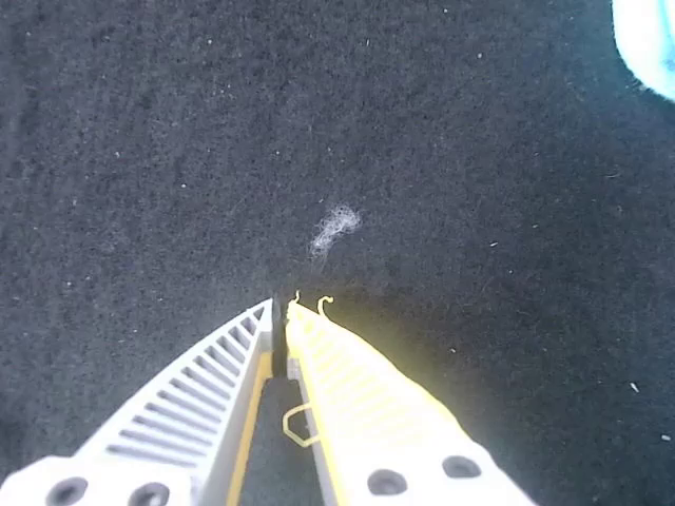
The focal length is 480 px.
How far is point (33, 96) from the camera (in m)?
0.160
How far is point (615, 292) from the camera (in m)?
0.152
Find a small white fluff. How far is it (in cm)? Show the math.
Position in the image: (334, 229)
Opposite edges: (310, 251), (353, 209)
Span in the image = √((353 - 310)² + (251 - 209)²) = 60 px
True span ≈ 1.9 cm
Distance from the camera = focal length × true span / span in the image = 480 × 1.9 / 60 = 15.2 cm
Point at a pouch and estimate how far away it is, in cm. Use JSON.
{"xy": [650, 42], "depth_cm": 15.6}
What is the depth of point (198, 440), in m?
0.081
